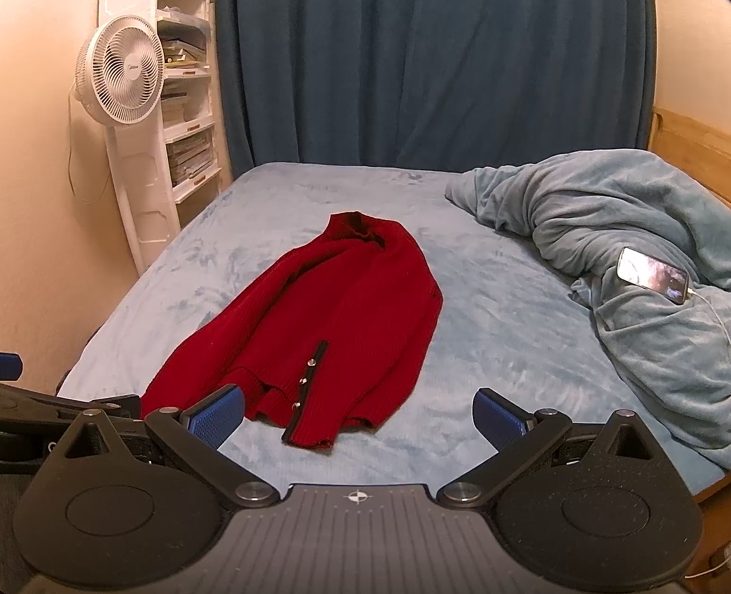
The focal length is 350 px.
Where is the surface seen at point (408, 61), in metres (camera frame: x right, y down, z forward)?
(0.179, -0.984, 1.229)

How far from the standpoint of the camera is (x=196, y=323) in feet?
1.92

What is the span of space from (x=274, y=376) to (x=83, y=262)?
96.6 cm

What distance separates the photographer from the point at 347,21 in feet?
3.66

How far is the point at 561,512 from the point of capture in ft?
0.15

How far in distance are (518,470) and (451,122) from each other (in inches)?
61.09

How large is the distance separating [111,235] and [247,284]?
2.677 ft

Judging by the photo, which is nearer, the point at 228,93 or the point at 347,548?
the point at 347,548

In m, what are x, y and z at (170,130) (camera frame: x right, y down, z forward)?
(-0.695, -0.601, 1.023)

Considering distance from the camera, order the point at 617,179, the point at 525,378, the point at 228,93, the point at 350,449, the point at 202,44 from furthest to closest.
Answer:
the point at 228,93
the point at 202,44
the point at 617,179
the point at 525,378
the point at 350,449

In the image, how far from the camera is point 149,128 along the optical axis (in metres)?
0.92

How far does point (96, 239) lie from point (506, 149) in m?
1.70

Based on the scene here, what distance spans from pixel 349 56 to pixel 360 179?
0.55 m

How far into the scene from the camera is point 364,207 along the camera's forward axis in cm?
109.4

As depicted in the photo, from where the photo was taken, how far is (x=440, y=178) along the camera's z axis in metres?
1.36

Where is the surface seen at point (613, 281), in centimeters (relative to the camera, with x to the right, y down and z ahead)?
(48.6, -3.3, 56.7)

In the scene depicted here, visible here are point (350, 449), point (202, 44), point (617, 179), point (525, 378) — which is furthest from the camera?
point (202, 44)

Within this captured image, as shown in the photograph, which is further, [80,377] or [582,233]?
[582,233]

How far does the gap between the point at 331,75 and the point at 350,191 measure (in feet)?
1.80

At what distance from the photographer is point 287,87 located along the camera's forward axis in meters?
1.27

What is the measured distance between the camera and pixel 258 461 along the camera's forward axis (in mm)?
381

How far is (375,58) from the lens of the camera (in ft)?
4.06

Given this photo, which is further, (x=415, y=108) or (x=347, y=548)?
(x=415, y=108)
